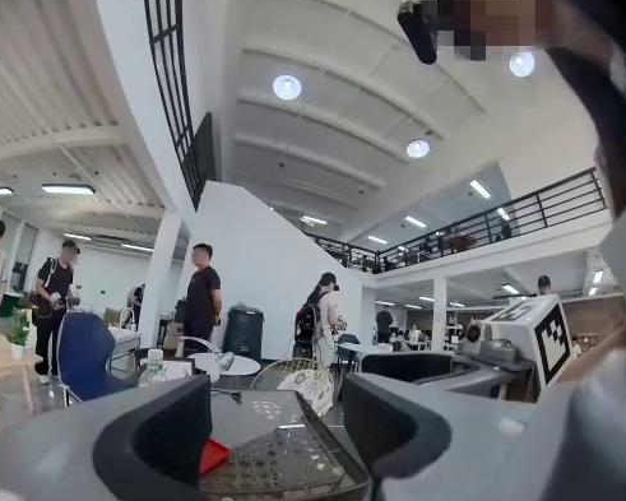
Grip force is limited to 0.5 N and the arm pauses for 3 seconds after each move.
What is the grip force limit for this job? The grip force limit is 0.5 N.
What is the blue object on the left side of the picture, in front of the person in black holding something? It is a blue chair.
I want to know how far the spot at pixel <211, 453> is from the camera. 0.27 m
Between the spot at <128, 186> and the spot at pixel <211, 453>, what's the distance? 3.74 m
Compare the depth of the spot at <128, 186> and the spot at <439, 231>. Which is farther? the spot at <439, 231>
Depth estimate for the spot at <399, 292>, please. 5.88 m
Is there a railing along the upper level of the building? Yes, a black railing runs along the upper level.
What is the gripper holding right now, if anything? The gripper doesn't appear to be holding anything.
